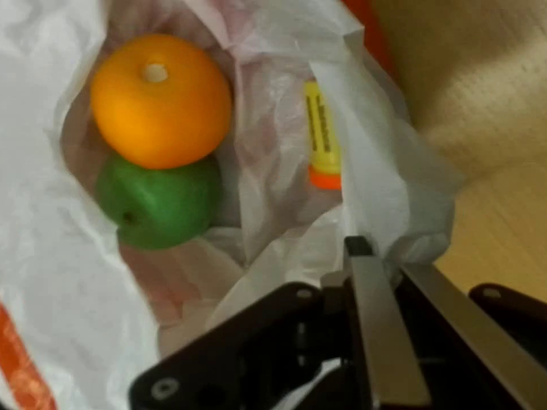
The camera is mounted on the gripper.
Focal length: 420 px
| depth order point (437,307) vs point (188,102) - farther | point (188,102) |
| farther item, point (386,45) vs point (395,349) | point (386,45) |
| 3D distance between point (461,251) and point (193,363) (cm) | 23.7 |
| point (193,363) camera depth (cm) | 8.8 |
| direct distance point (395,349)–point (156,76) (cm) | 18.1 |
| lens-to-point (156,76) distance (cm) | 21.5 |
